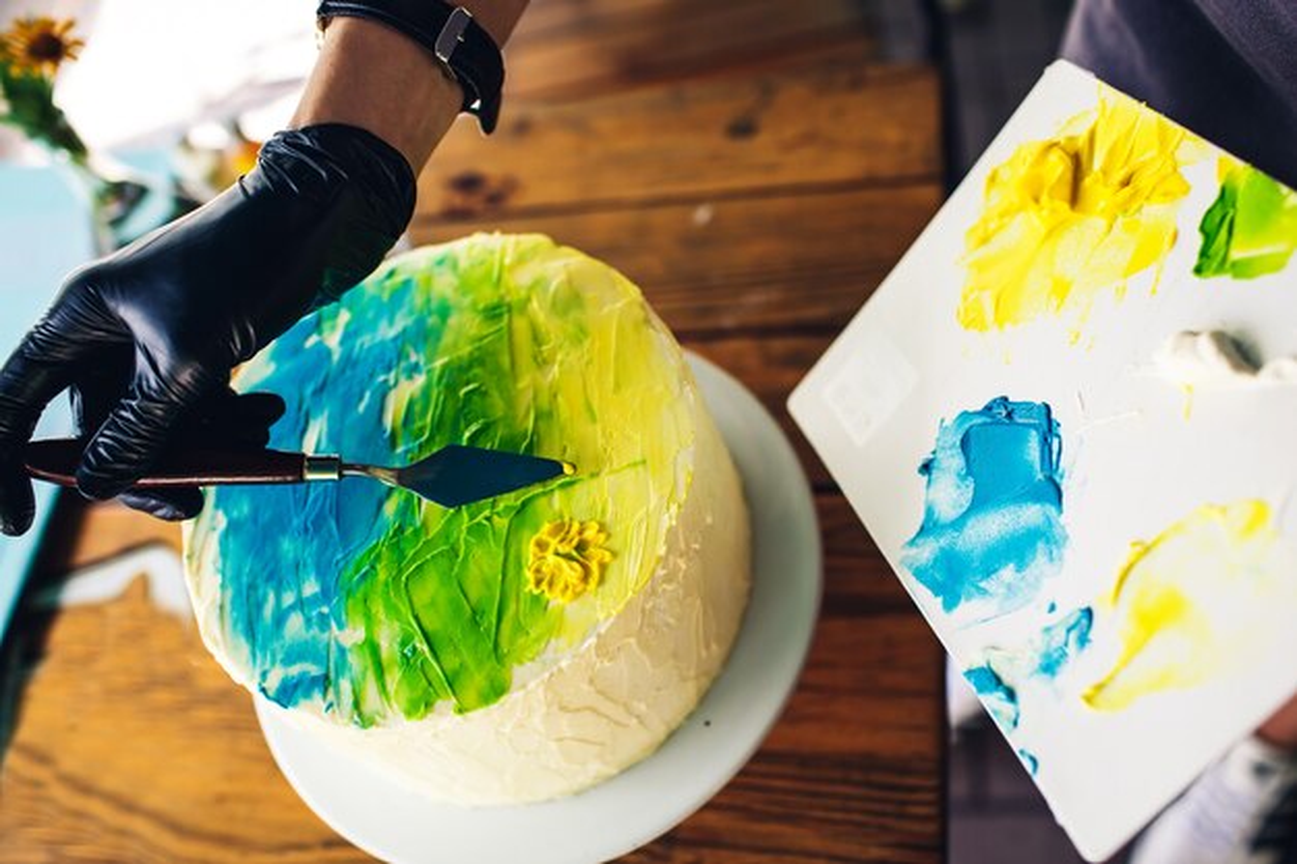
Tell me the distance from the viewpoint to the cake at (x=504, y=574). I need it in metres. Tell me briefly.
Maybe 0.627 m.
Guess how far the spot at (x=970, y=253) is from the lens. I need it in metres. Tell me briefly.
Estimated at 0.633 m.
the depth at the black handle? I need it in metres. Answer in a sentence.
It's roughly 0.616 m from the lens.
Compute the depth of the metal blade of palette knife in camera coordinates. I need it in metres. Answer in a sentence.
That's 0.625 m.
